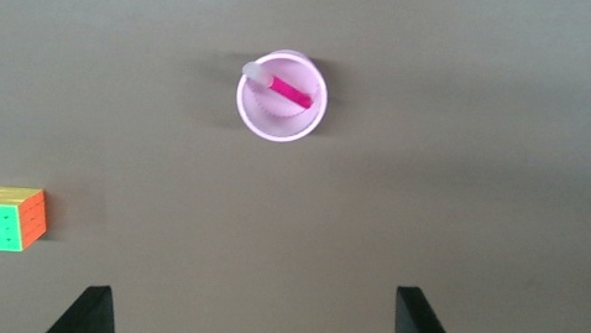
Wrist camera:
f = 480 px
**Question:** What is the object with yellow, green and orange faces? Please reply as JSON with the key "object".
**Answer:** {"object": "cube"}

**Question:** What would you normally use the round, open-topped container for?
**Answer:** A cup like that is normally used for holding drinks or small items.

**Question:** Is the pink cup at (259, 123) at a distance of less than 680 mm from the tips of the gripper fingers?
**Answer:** yes

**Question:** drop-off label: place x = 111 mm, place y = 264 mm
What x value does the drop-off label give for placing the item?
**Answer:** The drop-off label gives a place x of 111 mm.

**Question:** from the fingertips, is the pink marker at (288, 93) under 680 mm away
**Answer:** yes

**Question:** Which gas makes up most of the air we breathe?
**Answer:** Nitrogen makes up most of the air we breathe.

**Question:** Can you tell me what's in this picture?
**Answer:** A pale pink cup with a pink and whitish marker-like stick in it sits on a plain grey-brown surface, with part of a colourful cube at the left edge and two dark gripper fingers at the bottom.

